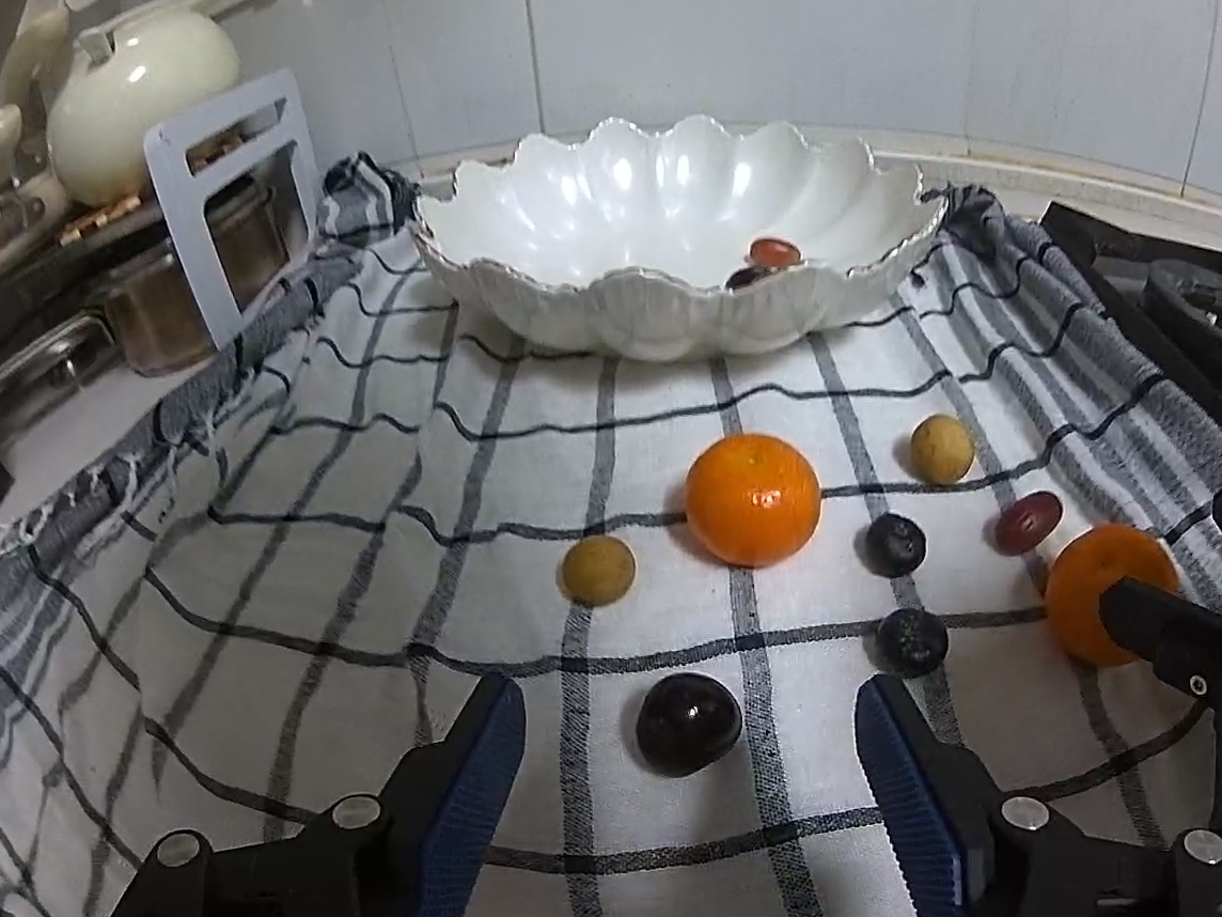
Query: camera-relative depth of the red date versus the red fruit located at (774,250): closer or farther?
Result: Closer.
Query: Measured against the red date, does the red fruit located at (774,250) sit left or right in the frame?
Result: Left.
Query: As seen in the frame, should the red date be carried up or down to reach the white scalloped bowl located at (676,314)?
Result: Up.
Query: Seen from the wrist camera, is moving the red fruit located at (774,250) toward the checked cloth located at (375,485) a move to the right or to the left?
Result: Left.
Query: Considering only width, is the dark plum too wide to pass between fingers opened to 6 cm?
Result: No.
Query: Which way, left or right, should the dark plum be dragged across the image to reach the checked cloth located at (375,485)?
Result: Left.
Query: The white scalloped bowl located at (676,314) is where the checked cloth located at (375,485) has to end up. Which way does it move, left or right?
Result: Right.
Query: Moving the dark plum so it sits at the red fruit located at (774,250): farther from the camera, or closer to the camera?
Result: Farther.
